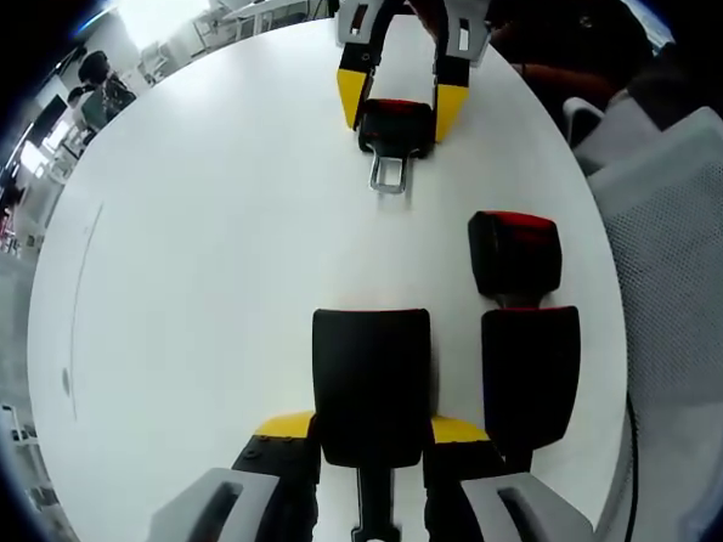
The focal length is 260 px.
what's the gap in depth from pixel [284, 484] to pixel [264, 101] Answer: 16.3 centimeters
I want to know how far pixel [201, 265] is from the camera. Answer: 15.6 centimeters
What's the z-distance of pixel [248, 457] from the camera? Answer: 5.9 centimeters
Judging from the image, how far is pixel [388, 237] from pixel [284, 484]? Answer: 13.1 centimeters
